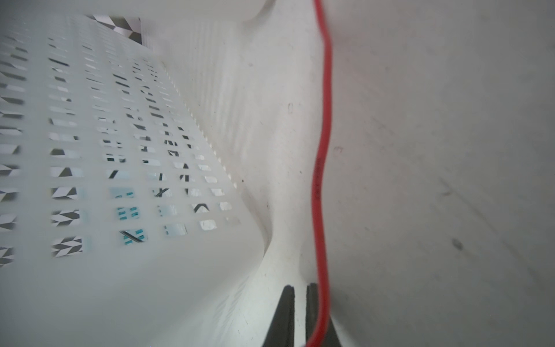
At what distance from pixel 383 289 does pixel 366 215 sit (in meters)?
0.03

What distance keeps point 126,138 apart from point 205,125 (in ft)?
0.20

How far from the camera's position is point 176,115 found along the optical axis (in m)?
0.15

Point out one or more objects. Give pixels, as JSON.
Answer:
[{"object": "red cable", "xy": [322, 150]}]

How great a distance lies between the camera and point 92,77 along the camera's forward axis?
0.433 feet

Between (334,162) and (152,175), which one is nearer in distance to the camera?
(334,162)

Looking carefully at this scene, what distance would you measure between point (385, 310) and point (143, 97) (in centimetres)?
19.5

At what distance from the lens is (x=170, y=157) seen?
0.372 ft

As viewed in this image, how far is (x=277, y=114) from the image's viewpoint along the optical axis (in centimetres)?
8.8

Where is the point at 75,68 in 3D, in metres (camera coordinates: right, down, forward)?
(-0.144, -0.067, 0.128)

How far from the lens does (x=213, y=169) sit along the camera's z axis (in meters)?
0.13

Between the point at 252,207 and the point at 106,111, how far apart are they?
10.2 cm

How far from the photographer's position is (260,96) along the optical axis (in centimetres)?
9.5

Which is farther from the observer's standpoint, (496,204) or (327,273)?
(327,273)

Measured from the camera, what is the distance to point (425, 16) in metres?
0.04

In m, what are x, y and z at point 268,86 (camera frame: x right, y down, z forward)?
(-0.011, -0.039, 0.089)

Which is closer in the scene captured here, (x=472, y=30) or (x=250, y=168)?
(x=472, y=30)

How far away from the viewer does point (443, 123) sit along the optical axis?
1.84 inches
